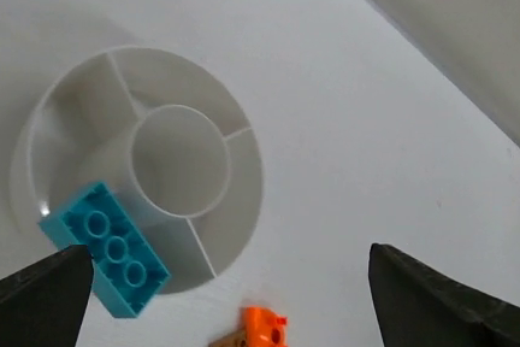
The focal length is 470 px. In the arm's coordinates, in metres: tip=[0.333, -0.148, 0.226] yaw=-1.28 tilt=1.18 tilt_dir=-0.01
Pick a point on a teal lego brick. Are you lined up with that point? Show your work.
Teal lego brick: at (130, 274)
Spot straight below the gripper: (111, 270)
Offset right in the picture ≈ 0.012 m
Offset up in the picture ≈ -0.002 m
Picture right, in the arm's axes = (cos(yaw), sin(yaw)) = (cos(-1.28), sin(-1.28)) = (0.287, -0.958)
Picture up, in the arm's axes = (-sin(yaw), cos(yaw)) = (0.958, 0.287)
Move = offset right × picture right + offset up × picture up = 0.012 × (0.287, -0.958) + (-0.002) × (0.958, 0.287) = (0.002, -0.012) m
Target = tip + move = (0.333, -0.148) + (0.002, -0.012) = (0.335, -0.160) m
Distance to move = √(0.002² + (-0.012)²) = 0.012 m
Lined up (within 0.02 m)? 0.012 < 0.02, so yes
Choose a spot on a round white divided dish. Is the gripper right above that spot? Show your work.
Round white divided dish: at (139, 121)
Spot straight below the gripper: (111, 270)
Offset right in the picture ≈ 0.007 m
Offset up in the picture ≈ 0.077 m
Picture right, in the arm's axes = (cos(yaw), sin(yaw)) = (cos(-1.28), sin(-1.28)) = (0.287, -0.958)
Picture up, in the arm's axes = (-sin(yaw), cos(yaw)) = (0.958, 0.287)
Move = offset right × picture right + offset up × picture up = 0.007 × (0.287, -0.958) + 0.077 × (0.958, 0.287) = (0.076, 0.015) m
Target = tip + move = (0.333, -0.148) + (0.076, 0.015) = (0.409, -0.133) m
Distance to move = √(0.076² + 0.015²) = 0.077 m
Lined up (within 0.02 m)? 0.077 ≥ 0.02, so no
